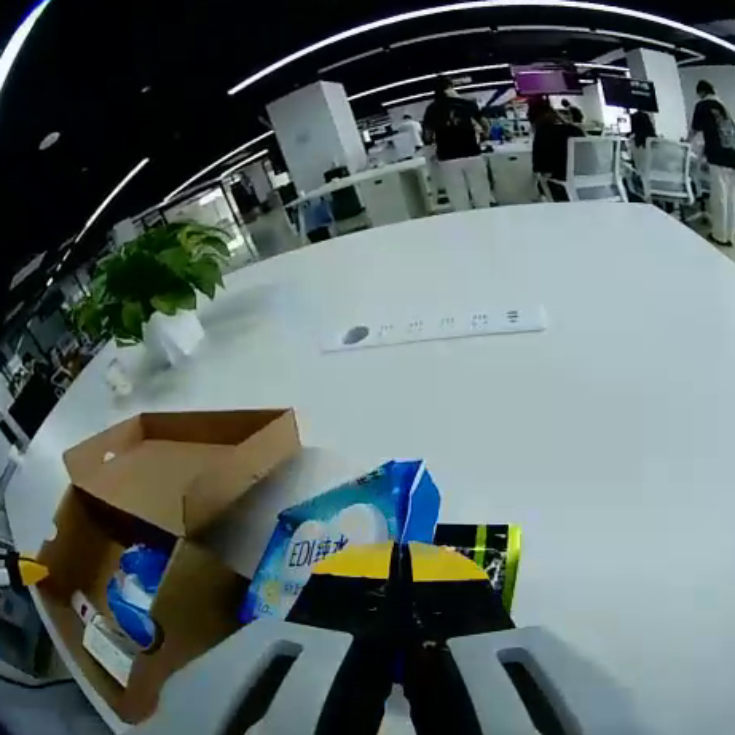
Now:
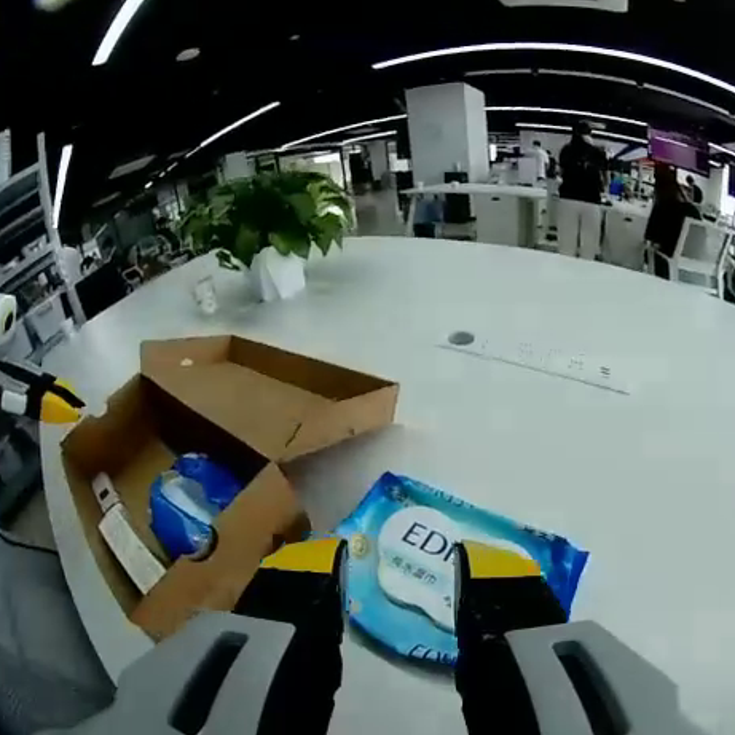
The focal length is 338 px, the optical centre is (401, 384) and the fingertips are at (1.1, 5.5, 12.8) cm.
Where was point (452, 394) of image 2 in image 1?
[355, 397]
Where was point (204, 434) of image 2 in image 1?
[134, 524]
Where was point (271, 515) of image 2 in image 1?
[203, 586]
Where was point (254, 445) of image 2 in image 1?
[164, 526]
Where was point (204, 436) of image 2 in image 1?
[136, 525]
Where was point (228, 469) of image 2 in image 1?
[164, 551]
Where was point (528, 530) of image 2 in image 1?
[460, 527]
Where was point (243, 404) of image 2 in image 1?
[159, 482]
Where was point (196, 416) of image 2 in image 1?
[119, 511]
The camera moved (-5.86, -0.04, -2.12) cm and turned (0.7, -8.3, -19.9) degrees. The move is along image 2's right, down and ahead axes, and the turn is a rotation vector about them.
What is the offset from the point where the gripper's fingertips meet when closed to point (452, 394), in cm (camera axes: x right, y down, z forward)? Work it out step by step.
In image 1: (355, 397)
Lens distortion: small
Without the rotation = (355, 397) rotated by (-0.7, 8.3, 19.9) degrees = (401, 393)
Shift in x = 401 − 452 = -51 px
Pixels from centre = 401 − 401 = 0 px
Depth = (focal length × move right − pixels from centre × move ahead) ÷ shift = (338 × (-5.86) − 0 × (-2.12)) ÷ (-51) = (-1980.68 − 0) ÷ (-51) = -1980.68 ÷ (-51) = 38.8 cm
Right of the camera = (x − centre x) × depth ÷ focal length = (452 − 401) × 38.8 ÷ 338 = 5.9 cm
Down from the camera = (y − centre y) × depth ÷ focal length = (394 − 384) × 38.8 ÷ 338 = 1.1 cm
From the fingertips = (right, down, depth) − fingertips = (5.9, 1.1, 38.8) − (1.1, 5.5, 12.8) = (4.8, -4.4, 26.0) cm
Is that point where the fingertips would close? no
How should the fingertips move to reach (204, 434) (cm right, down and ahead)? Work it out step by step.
In image 1: (134, 524)
Lens distortion: too large to triangulate
Depth ≈ 26.7 cm
Right of the camera ≈ -17.8 cm
Down from the camera ≈ 4.5 cm
From the fingertips = (right, down, depth) − fingertips = (-17.8, 4.5, 26.7) − (1.1, 5.5, 12.8) = (-18.9, -1.0, 13.9) cm
Is that point where the fingertips would close? no
